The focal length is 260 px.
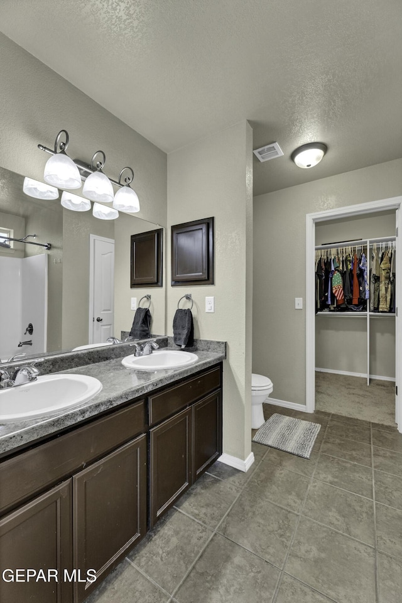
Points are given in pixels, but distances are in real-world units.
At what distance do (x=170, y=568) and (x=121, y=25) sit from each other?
8.48ft

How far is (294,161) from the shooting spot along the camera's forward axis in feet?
8.05

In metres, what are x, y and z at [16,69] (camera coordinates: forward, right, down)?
(1.35, -0.94, -1.19)

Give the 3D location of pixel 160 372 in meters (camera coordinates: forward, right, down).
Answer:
(1.46, -0.22, 0.39)

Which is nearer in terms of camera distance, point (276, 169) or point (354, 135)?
point (354, 135)

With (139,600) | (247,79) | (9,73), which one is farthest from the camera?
(247,79)

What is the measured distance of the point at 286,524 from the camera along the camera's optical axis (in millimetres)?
1457

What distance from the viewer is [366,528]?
1.42 m

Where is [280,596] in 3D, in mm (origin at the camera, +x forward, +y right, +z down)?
(1099, 331, 1229)

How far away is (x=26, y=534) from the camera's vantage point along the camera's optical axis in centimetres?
84

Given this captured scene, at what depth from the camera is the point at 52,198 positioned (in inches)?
59.2

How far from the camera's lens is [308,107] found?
1802 mm

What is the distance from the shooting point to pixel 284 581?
3.81 feet

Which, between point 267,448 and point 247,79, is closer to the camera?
point 247,79

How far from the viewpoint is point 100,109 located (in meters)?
1.77

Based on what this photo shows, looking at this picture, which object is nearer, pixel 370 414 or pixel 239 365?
pixel 239 365

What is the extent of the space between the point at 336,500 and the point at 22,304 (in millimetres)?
2149

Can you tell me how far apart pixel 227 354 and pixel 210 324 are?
267mm

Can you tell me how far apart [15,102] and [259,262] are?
2.55 m

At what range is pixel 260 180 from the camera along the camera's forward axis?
283 centimetres

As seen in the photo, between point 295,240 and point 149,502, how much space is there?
8.82 ft

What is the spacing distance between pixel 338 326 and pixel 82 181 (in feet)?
13.5

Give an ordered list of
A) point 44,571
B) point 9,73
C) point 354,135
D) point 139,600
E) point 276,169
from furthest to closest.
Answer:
point 276,169, point 354,135, point 9,73, point 139,600, point 44,571
